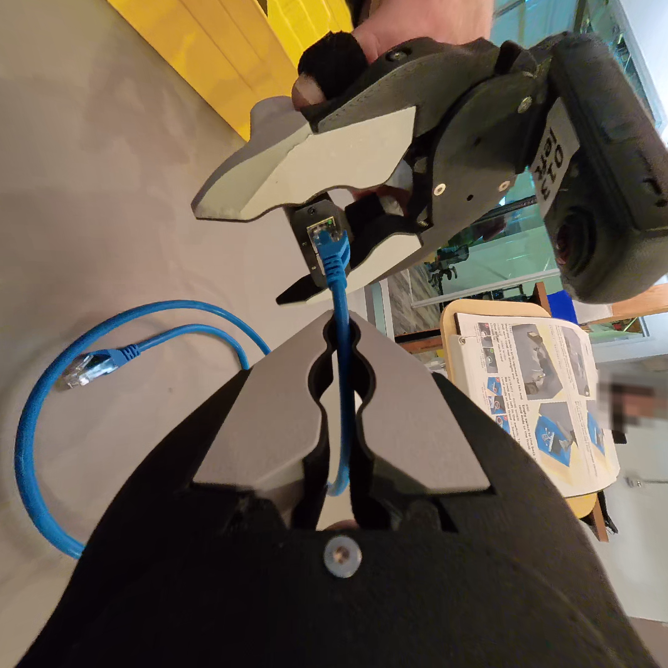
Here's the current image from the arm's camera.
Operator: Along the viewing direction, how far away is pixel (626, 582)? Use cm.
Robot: 325.2cm
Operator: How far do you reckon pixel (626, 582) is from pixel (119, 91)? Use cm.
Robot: 538.5cm
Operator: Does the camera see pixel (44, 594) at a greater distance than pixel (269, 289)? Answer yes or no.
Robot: No
